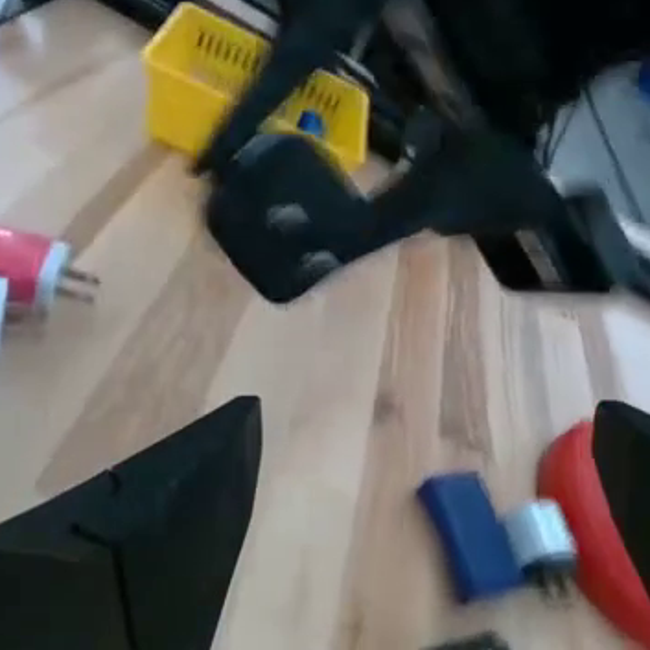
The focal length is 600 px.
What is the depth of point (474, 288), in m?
0.49
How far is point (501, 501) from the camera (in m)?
0.34
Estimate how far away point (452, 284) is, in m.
0.47
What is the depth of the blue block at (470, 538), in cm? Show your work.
Physical size ≈ 6.2 cm
Endpoints: (445, 473), (493, 595)
Apparent size = √((493 − 445)² + (595 − 473)²) = 131 px
Depth = focal length × physical size ÷ apparent size = 600 × 6.2 ÷ 131 = 28.4 cm
